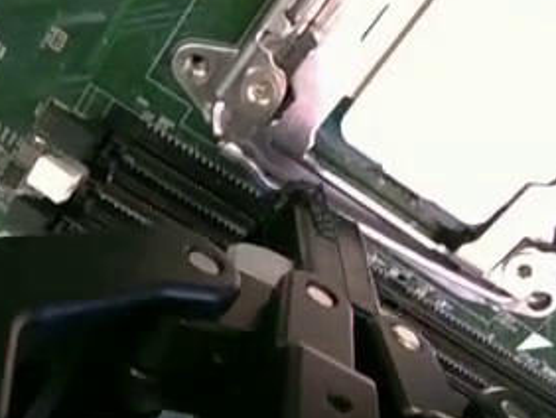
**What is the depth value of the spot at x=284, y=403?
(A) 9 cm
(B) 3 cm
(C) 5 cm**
A

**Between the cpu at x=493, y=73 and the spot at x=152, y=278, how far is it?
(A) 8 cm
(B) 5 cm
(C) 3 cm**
A

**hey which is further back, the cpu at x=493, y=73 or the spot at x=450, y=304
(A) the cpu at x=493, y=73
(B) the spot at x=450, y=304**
B

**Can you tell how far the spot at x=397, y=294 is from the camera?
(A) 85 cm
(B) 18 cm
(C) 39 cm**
B

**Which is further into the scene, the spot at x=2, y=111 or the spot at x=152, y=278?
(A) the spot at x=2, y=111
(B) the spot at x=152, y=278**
A

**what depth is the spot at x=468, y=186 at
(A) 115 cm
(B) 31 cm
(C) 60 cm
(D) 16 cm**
D

